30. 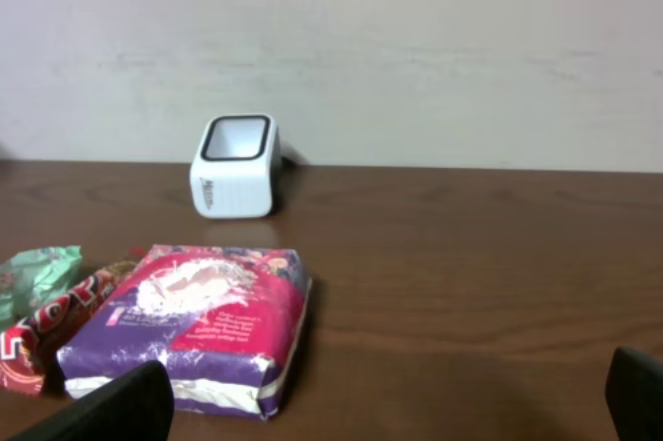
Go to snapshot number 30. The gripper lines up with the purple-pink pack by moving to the left.
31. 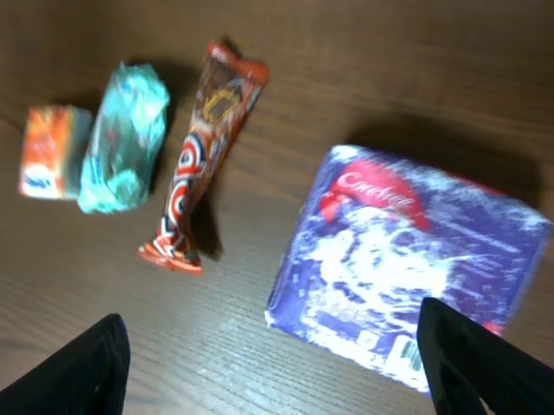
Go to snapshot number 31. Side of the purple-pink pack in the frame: right.
